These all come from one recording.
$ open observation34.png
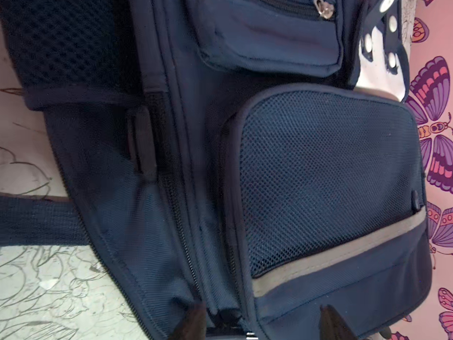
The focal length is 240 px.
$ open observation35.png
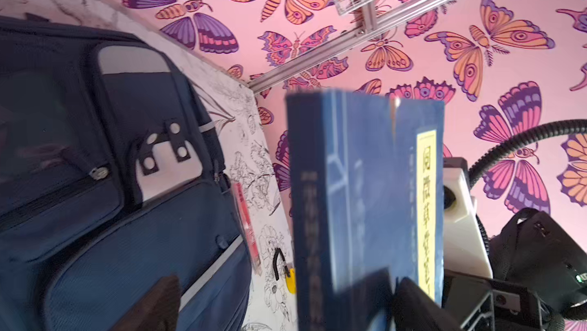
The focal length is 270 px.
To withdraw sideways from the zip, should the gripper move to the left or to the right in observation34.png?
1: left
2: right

1

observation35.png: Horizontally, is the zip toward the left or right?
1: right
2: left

2

